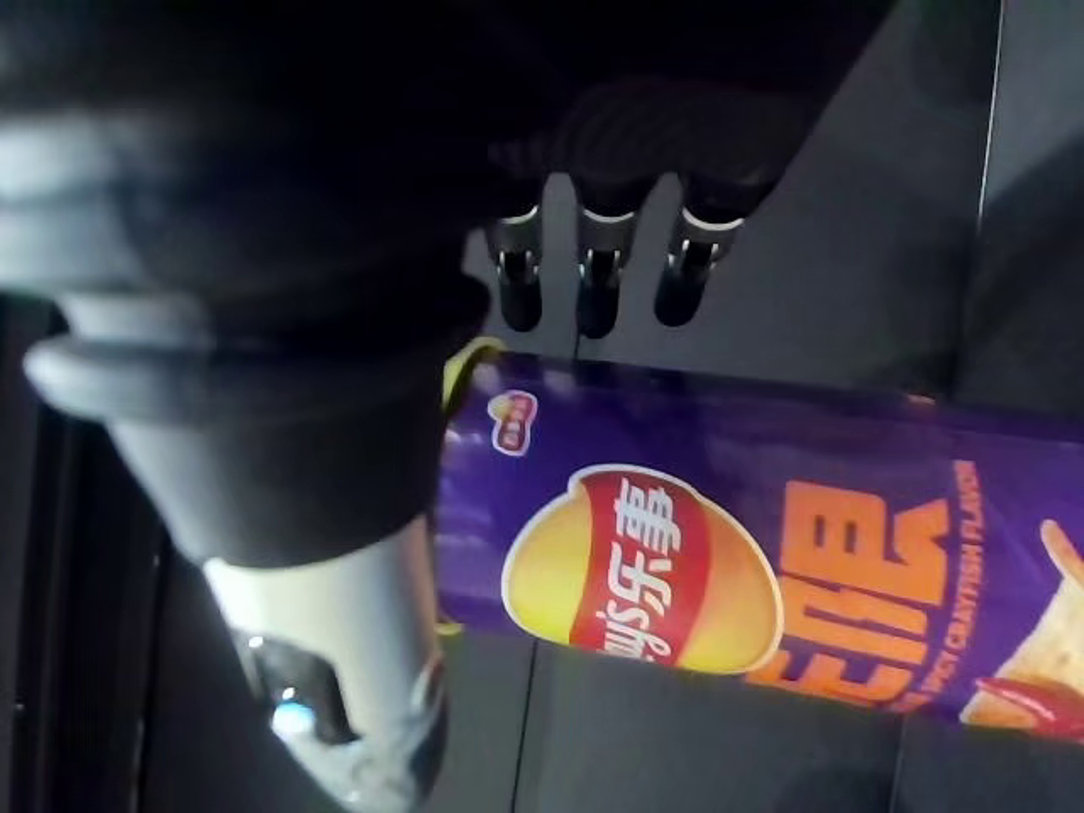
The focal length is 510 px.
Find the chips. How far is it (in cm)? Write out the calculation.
Position in the image: (764, 593)
Endpoints: (750, 683), (796, 388)
Apparent size = sqrt((796 - 750)**2 + (683 - 388)**2) = 299 px
Actual size ~ 5.6 cm
Distance = focal length * actual size / apparent size = 510 * 5.6 / 299 = 9.6 cm
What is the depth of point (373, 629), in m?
0.067
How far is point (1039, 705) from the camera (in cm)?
8.7
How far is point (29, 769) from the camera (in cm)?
24.6
